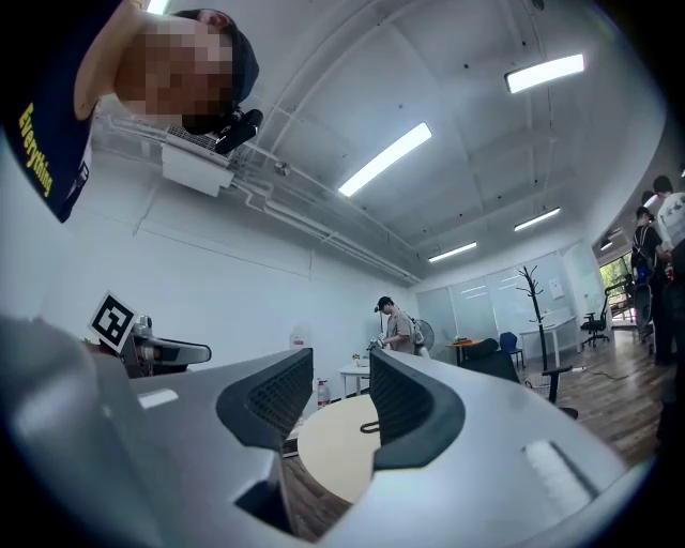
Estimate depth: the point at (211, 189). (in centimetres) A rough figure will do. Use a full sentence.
The point at (211, 189) lies at roughly 166 centimetres from the camera.
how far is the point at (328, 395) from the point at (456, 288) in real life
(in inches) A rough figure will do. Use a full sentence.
The point at (328, 395) lies at a distance from the point at (456, 288) of about 169 inches.
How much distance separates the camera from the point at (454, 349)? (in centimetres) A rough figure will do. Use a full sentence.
From the lens, the point at (454, 349) is about 364 centimetres away.
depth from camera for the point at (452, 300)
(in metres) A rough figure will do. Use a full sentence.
Along the camera's viewing axis, the point at (452, 300) is 4.09 metres out.
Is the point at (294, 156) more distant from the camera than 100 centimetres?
Yes.
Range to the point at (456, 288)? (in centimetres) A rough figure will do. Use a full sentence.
From where the picture was taken, the point at (456, 288) is about 408 centimetres away.
